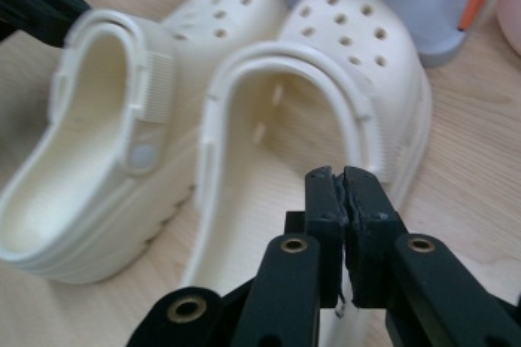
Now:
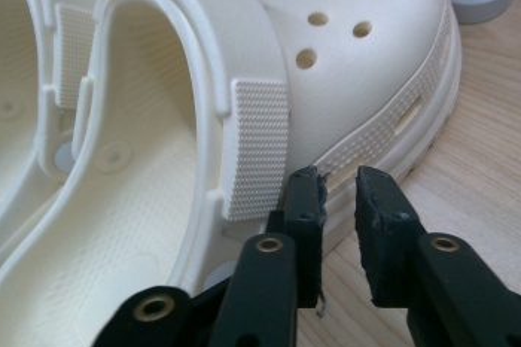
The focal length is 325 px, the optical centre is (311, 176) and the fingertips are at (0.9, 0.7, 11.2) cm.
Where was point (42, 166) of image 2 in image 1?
[122, 162]
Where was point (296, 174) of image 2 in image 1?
[312, 175]
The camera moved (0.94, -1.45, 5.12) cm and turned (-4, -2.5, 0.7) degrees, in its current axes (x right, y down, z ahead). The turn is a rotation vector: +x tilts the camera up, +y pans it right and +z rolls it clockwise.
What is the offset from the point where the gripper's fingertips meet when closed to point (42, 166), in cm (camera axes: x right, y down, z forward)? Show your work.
In image 1: (122, 162)
Lens distortion: small
Corrected for the turn = (122, 162) rotated by (4, 2.5, -0.7) degrees = (139, 142)
Parallax in x = 139 − 42 = 97 px
Pixels from centre = 139 − 311 = -172 px
Depth = (focal length × move right − pixels from centre × move ahead) / parallax = (325 × 0.94 − (-172) × 5.12) / 97 = (305.5 − (-880.64)) / 97 = 1186.14 / 97 = 12.2 cm
Right of the camera = (x − centre x) × depth / focal length = (42 − 311) × 12.2 / 325 = -10.1 cm
Down from the camera = (y − centre y) × depth / focal length = (166 − 176) × 12.2 / 325 = -0.4 cm
Offset = (right, down, depth) − fingertips = (-10.1, -0.4, 12.2) − (0.9, 0.7, 11.2) = (-11.0, -1.1, 1.0) cm
Between the fingers? no
